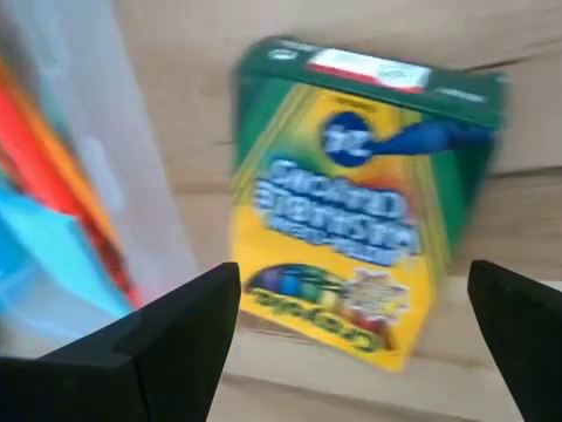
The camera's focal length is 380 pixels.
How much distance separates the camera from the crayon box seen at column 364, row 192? 0.106 m, roughly.
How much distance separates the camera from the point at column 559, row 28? 0.087 m, roughly.
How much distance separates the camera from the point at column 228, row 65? 0.133 m, roughly.
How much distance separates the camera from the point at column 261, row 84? 0.107 m, roughly.
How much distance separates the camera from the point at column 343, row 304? 0.127 m, roughly.
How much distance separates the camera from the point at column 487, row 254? 0.125 m, roughly.
